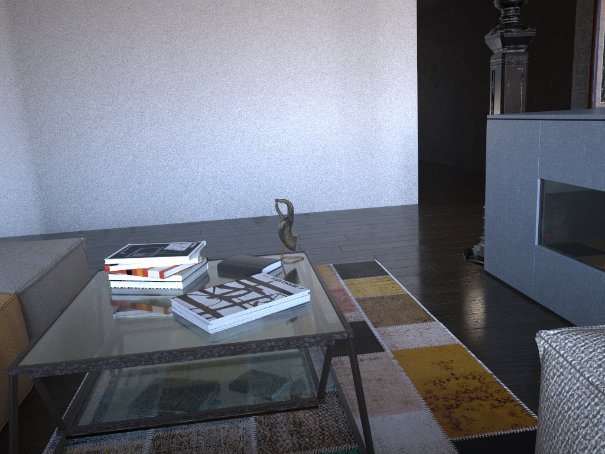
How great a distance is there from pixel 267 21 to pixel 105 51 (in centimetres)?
137

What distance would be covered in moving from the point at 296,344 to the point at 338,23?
3.91 meters

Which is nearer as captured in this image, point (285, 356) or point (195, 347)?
point (195, 347)

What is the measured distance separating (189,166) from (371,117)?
169 centimetres

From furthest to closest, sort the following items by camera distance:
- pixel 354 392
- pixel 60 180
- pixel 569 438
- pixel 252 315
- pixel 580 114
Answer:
1. pixel 60 180
2. pixel 580 114
3. pixel 354 392
4. pixel 252 315
5. pixel 569 438

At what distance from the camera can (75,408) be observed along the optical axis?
1.32 m

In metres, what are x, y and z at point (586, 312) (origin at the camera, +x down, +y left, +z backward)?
(0.32, -1.10, -2.02)

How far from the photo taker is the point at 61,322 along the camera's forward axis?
1.37 m

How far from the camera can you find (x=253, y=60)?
4501mm

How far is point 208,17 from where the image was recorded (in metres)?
4.38

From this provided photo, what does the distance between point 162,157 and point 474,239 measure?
8.81 feet

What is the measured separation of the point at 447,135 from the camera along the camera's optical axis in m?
7.88

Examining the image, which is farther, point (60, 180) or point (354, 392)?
point (60, 180)

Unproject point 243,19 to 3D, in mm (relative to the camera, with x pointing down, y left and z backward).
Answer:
(-1781, 496, -4422)

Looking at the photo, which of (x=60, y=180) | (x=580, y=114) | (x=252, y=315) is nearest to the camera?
(x=252, y=315)

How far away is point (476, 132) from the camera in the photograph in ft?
22.8

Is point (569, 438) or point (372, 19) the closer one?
point (569, 438)

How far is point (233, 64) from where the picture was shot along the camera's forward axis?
14.7 feet

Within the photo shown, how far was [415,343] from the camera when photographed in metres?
2.04

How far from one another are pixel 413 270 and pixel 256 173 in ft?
7.09

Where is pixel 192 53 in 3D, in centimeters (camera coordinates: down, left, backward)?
(-149, 93, -443)

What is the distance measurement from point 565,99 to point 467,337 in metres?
3.88

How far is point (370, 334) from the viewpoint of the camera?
2.14 meters
